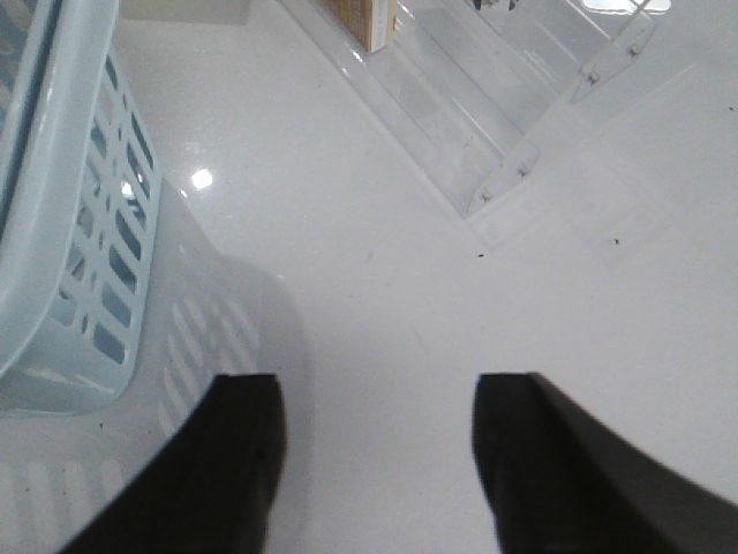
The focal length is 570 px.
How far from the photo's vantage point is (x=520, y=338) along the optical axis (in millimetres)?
338

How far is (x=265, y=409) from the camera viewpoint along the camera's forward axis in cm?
10.2

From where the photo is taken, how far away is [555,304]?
34.6cm

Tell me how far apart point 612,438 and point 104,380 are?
0.252m

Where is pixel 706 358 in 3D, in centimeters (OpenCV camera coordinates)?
(19.9, 5.5, 33.5)

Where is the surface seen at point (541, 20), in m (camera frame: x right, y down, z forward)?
(0.132, -0.182, 0.429)

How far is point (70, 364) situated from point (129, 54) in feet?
0.861

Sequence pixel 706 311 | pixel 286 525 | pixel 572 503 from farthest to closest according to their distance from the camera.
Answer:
pixel 706 311, pixel 286 525, pixel 572 503

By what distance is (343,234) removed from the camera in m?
0.360

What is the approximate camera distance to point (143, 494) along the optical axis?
82 mm

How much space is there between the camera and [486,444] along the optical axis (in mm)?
105

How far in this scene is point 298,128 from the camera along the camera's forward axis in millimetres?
389

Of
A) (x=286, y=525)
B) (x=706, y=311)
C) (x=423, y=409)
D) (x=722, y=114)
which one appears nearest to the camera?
(x=286, y=525)

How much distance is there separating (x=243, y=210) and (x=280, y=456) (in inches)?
10.74

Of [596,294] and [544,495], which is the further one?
[596,294]

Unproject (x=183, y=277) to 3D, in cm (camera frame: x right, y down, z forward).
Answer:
(-11.0, 0.8, 34.7)

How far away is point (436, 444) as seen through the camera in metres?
0.315

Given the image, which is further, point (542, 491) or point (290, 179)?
point (290, 179)

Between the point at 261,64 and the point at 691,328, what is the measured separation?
331mm

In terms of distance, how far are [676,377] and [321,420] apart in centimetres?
20.6

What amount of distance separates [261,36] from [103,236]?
22.5 cm

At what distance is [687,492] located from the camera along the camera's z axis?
0.251 ft

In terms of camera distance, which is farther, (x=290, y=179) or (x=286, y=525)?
(x=290, y=179)
